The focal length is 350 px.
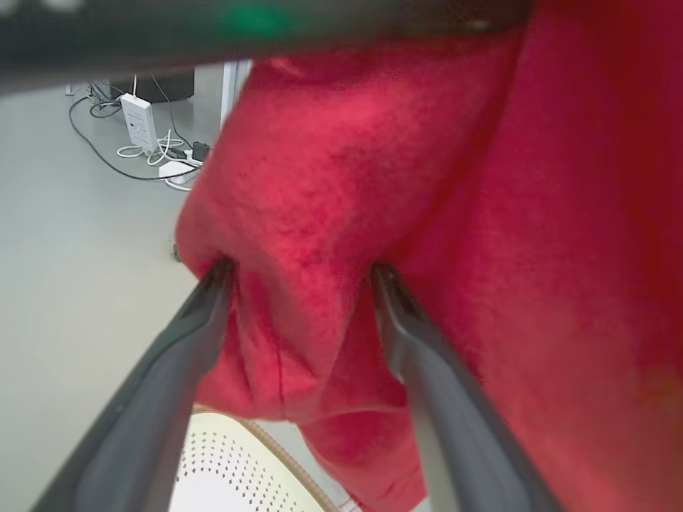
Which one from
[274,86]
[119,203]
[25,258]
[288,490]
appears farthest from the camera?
[119,203]

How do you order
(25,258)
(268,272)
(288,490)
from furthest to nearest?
(25,258)
(288,490)
(268,272)

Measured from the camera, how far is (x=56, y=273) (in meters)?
0.696

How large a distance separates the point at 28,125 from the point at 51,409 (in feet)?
4.373

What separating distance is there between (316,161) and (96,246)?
0.934 m

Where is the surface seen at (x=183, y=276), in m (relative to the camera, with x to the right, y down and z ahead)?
(-0.374, 0.049, 0.786)

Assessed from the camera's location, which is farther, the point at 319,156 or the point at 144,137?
the point at 144,137

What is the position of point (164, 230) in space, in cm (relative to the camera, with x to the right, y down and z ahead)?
(-48.7, -6.9, 91.0)

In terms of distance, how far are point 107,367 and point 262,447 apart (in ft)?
1.173

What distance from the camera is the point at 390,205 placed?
84mm

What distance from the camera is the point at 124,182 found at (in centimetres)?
105.3

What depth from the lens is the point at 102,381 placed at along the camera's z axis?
543mm

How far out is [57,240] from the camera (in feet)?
2.549

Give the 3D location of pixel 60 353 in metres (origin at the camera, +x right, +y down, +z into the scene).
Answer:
(-0.497, 0.175, 0.558)

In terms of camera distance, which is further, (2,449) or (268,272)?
(2,449)

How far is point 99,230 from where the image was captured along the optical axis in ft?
2.757

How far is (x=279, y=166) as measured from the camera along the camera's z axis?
7.6cm

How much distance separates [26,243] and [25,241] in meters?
0.013

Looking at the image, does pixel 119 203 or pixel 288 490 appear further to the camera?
pixel 119 203

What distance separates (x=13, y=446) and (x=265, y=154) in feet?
2.104

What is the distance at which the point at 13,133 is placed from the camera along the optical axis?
3.756 feet

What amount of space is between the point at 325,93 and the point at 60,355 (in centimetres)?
72.3

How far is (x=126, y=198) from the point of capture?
38.55 inches
